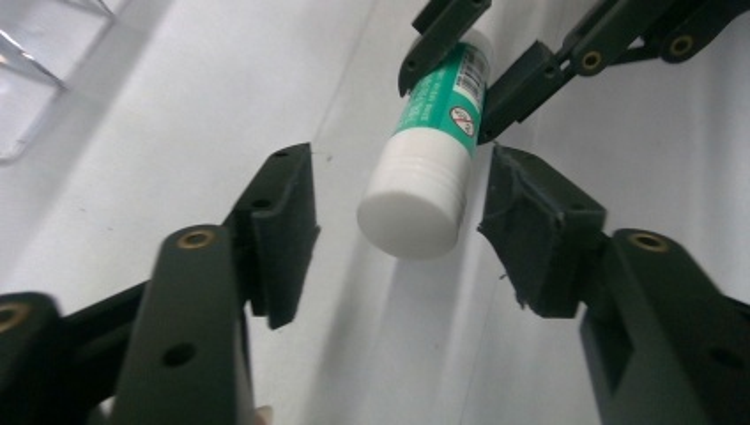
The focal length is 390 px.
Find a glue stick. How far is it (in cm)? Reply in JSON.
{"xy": [421, 190], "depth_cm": 8.9}
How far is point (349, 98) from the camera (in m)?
0.178
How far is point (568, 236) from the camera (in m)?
0.079
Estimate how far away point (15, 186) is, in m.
0.161
